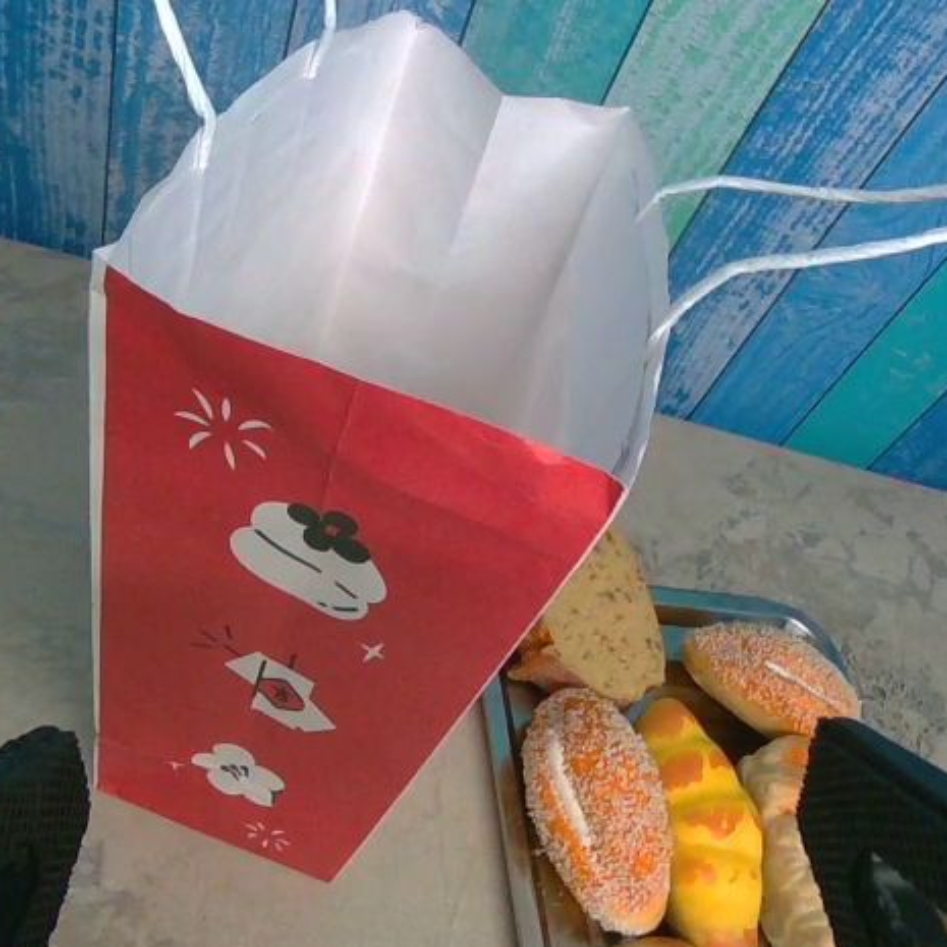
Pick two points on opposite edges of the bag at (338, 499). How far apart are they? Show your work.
Physical span ≈ 31.0 cm
Endpoints: (193, 827), (516, 99)
Span in pixels = sqrt((516 - 193)^2 + (827 - 99)^2) = 796 px
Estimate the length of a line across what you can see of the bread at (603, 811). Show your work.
Physical span ≈ 6.0 cm
Endpoints: (539, 839), (661, 787)
Span in pixels = sqrt((661 - 539)^2 + (839 - 787)^2) = 133 px
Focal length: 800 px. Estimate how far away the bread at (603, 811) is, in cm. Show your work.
Distance from the camera = focal length * physical span / span in pixels = 800 * 6.0 / 133 = 36.1 cm
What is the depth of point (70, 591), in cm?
38.3
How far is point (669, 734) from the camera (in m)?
0.407
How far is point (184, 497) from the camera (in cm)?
19.1
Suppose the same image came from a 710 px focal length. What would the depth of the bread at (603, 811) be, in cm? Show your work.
Distance from the camera = focal length * physical span / span in pixels = 710 * 6.0 / 133 = 32.0 cm
